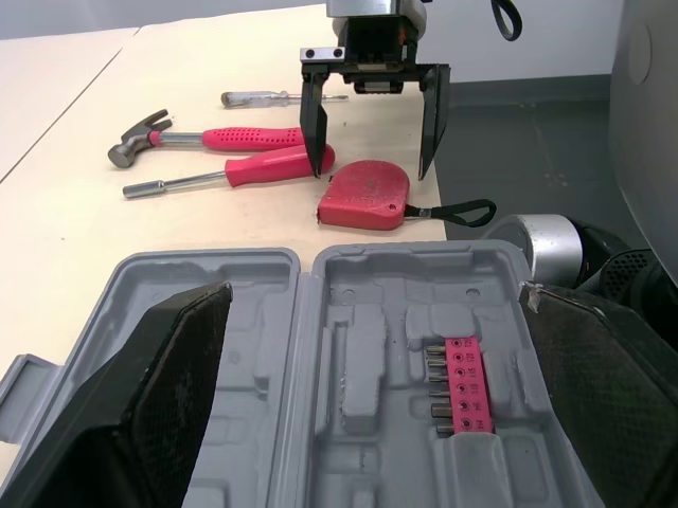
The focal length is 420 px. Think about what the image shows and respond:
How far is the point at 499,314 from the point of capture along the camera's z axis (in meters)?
0.217

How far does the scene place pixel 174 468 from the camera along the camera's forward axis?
0.066 meters

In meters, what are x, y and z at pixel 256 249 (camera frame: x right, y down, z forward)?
(-0.052, -0.004, 0.254)

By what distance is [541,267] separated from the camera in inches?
12.29

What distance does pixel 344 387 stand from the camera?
7.62 inches

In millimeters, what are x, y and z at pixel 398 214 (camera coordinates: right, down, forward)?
(37, -27, 273)

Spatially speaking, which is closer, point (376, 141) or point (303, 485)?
point (303, 485)

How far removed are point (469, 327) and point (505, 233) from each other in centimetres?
17.6

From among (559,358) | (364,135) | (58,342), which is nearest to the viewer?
(559,358)

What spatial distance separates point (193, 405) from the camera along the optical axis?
7.4 cm

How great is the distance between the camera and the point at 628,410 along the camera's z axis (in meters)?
0.064

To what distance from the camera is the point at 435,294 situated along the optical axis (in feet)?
0.763

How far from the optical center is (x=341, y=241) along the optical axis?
0.278 meters

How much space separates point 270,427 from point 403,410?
0.061m

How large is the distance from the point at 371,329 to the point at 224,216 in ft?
0.509

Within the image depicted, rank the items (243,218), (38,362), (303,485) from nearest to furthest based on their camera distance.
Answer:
(303,485) → (38,362) → (243,218)

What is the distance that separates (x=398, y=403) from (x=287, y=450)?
54mm

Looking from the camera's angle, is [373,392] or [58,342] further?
[58,342]

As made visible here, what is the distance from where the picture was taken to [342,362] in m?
0.204

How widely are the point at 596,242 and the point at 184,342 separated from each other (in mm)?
330

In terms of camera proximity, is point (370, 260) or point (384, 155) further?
point (384, 155)

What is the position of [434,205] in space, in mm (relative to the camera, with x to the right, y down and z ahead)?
(64, -35, 291)

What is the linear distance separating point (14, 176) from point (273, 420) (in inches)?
14.41
